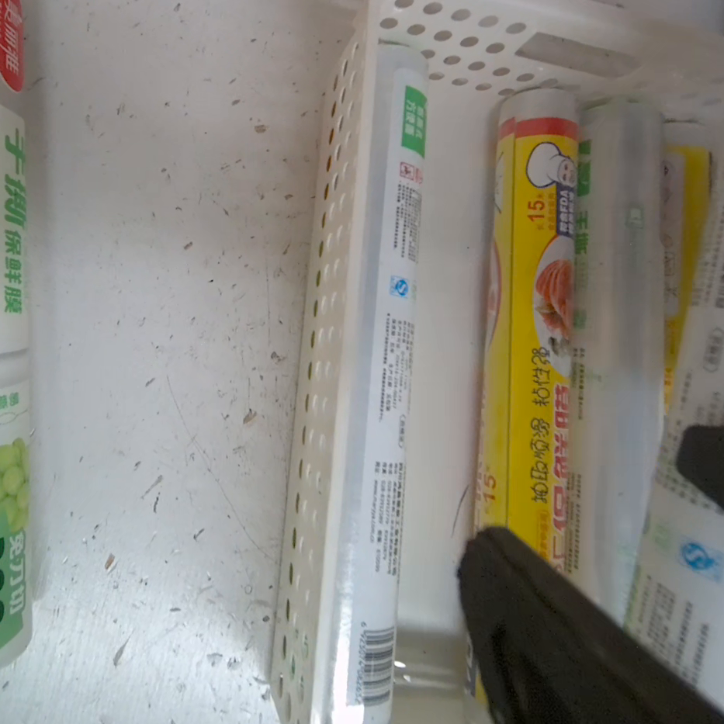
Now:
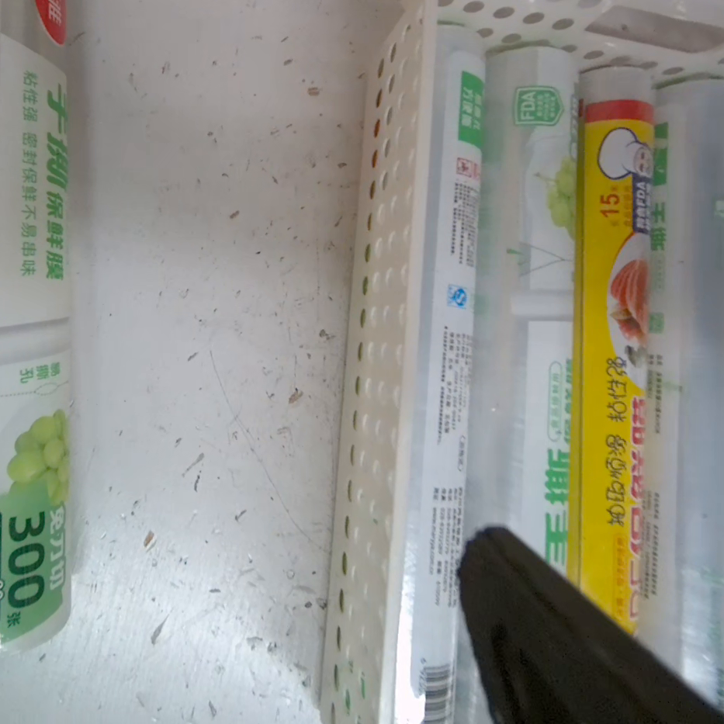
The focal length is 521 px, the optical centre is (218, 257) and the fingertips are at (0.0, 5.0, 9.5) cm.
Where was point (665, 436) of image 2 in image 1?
[587, 422]
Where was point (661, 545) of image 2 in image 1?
[583, 523]
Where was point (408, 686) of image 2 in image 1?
[346, 685]
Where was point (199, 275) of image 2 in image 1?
[155, 304]
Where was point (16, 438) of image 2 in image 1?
out of view
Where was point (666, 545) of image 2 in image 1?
[587, 522]
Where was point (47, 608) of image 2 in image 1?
[7, 633]
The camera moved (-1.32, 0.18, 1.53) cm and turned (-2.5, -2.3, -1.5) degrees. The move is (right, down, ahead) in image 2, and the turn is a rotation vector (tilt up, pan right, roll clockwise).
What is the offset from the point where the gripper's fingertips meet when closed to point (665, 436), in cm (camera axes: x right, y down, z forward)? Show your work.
In image 1: (587, 422)
Lens distortion: small
With the camera's turn undone = (587, 422) rotated by (2.5, 2.3, 1.5) degrees = (610, 412)
Parallax in x = 610 - 665 = -55 px
Pixels from centre = 610 - 218 = 392 px
Depth = (focal length * move right - pixels from centre * move ahead) / parallax = (521 * (-1.32) - 392 * 1.53) / (-55) = (-687.72 - 599.76) / (-55) = -1287.48 / (-55) = 23.4 cm
Right of the camera ≈ 20.1 cm
Down from the camera ≈ 7.6 cm
From the fingertips = (right, down, depth) - fingertips = (20.1, 7.6, 23.4) - (0.0, 5.0, 9.5) = (20.1, 2.6, 13.9) cm
If I closed now, would that point be between the fingertips? no
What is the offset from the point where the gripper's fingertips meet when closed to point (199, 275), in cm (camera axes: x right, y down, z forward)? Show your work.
In image 1: (155, 304)
Lens distortion: small
With the camera's turn undone = (155, 304) rotated by (2.5, 2.3, 1.5) degrees = (175, 280)
Parallax in x = 175 - 199 = -24 px
Pixels from centre = 175 - 218 = -43 px
Depth = (focal length * move right - pixels from centre * move ahead) / parallax = (521 * (-1.32) - (-43) * 1.53) / (-24) = (-687.72 - (-65.79)) / (-24) = -621.93 / (-24) = 25.9 cm
Right of the camera = (x - centre x) * depth / focal length = (199 - 218) * 25.9 / 521 = -0.9 cm
Down from the camera = (y - centre y) * depth / focal length = (275 - 257) * 25.9 / 521 = 0.9 cm
From the fingertips = (right, down, depth) - fingertips = (-0.9, 0.9, 25.9) - (0.0, 5.0, 9.5) = (-0.9, -4.1, 16.4) cm
If I closed now, would that point be between the fingertips? no
